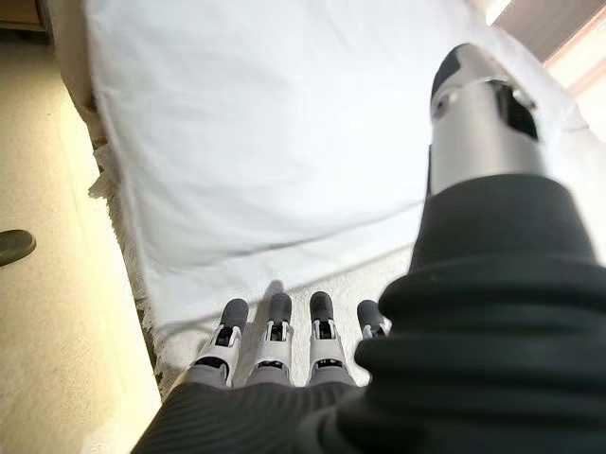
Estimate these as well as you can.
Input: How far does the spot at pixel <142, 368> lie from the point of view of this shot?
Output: 52.8 cm.
